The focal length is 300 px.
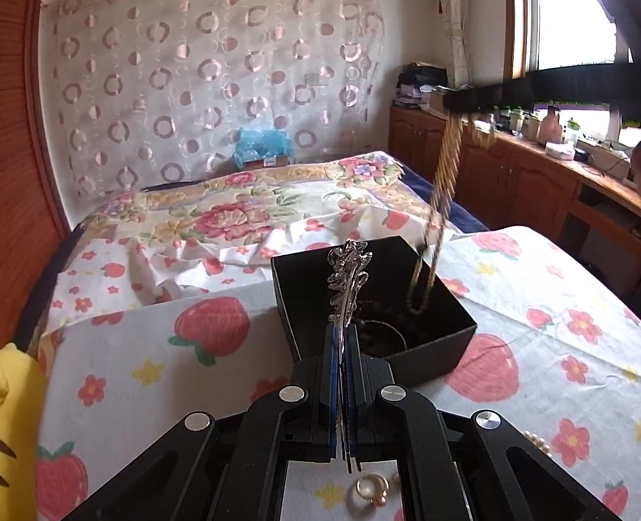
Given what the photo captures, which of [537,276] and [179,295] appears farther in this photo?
[179,295]

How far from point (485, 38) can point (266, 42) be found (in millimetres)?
1475

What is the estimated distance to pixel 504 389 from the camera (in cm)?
20.5

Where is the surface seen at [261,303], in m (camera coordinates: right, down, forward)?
(-0.060, 0.043, 0.302)

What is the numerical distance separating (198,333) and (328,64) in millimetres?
2036

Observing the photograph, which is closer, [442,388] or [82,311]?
[442,388]

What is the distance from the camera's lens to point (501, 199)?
136.4 centimetres

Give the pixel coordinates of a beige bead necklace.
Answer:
(443, 199)

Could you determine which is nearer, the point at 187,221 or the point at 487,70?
the point at 187,221

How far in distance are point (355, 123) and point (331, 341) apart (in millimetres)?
2202

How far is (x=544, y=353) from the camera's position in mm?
227

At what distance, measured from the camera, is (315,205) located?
43.96 inches

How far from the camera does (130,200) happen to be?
3.701 feet

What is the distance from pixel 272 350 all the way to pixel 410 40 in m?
2.421

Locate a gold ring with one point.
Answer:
(369, 490)

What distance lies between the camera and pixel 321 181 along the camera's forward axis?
129.5 centimetres

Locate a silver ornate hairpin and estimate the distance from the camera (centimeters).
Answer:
(349, 278), 13.8 centimeters

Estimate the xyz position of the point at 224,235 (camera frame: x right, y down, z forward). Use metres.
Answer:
(-0.311, -0.079, 0.948)

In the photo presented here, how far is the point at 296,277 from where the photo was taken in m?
0.277

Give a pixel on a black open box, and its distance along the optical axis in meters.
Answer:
(440, 342), 0.187 meters

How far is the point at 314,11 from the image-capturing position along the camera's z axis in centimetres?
150.3
